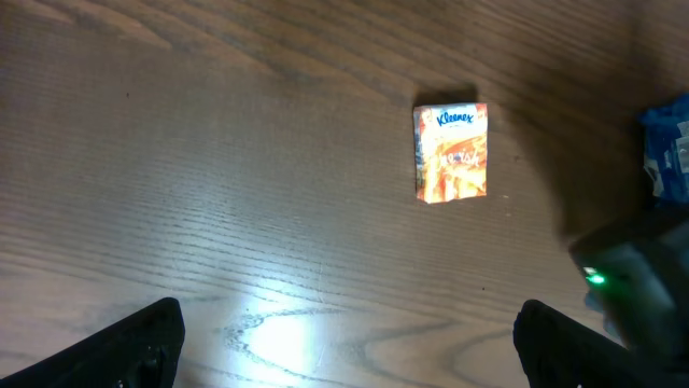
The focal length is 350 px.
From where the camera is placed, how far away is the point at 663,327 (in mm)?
149

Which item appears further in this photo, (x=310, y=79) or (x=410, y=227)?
(x=410, y=227)

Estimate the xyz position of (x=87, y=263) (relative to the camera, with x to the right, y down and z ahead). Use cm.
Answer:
(-19.4, 5.1, 25.9)

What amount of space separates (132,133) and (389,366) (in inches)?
11.74

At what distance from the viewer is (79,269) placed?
25.8 cm

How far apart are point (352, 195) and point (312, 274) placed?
0.075 m

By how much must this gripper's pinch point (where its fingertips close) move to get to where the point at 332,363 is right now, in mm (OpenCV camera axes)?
(-13, 122, 226)

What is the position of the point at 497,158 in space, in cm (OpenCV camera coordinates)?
(13.3, -3.2, 30.8)

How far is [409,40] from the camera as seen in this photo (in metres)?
0.270

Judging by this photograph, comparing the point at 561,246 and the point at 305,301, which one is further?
the point at 561,246

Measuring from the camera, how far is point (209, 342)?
292mm

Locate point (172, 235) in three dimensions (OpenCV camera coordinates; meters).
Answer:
(-0.133, 0.031, 0.267)

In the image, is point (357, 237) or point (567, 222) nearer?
point (357, 237)

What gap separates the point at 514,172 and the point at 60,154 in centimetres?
35.7

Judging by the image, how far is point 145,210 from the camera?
259 mm

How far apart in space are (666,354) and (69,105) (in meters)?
0.362

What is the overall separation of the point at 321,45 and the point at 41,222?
238 mm

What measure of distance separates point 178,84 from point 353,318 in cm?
23.7

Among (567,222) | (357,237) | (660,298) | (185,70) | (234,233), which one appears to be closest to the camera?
(660,298)

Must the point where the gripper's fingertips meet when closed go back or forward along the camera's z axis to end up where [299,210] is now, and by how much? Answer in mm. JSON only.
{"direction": "forward", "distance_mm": 187}

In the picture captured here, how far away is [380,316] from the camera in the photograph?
0.320m

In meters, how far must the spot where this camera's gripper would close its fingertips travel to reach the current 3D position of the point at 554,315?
0.052

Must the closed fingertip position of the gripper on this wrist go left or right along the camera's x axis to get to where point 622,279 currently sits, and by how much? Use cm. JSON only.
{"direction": "right", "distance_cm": 12.8}

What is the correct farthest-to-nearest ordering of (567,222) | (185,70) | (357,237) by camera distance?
(567,222)
(357,237)
(185,70)

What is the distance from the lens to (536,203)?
32.6cm

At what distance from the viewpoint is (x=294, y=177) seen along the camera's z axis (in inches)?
10.85

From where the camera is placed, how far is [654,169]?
1.056 ft
